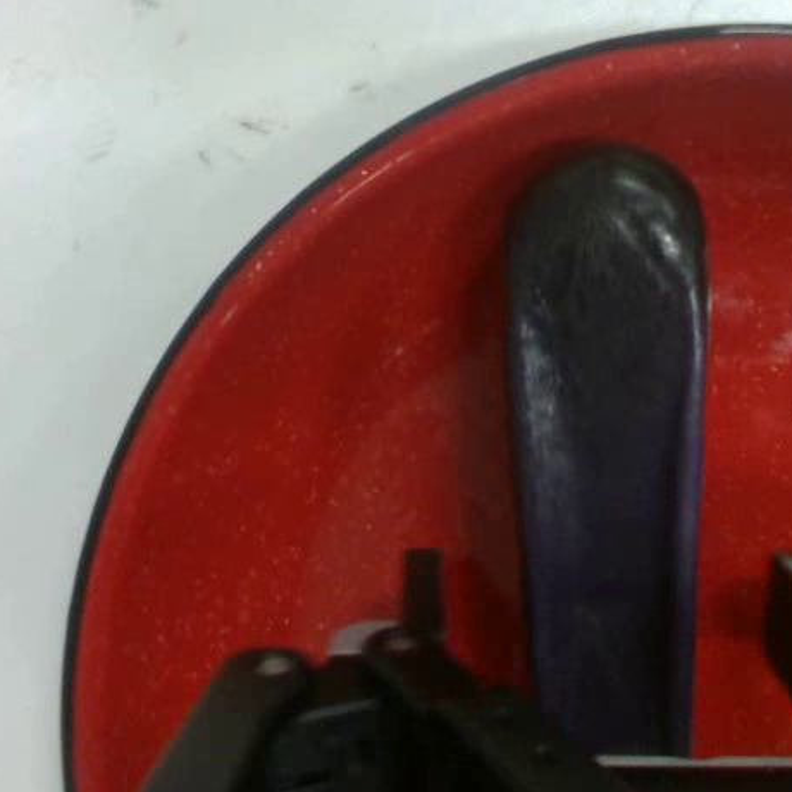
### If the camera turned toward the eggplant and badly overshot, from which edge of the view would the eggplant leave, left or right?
left

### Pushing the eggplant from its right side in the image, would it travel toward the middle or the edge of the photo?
the middle

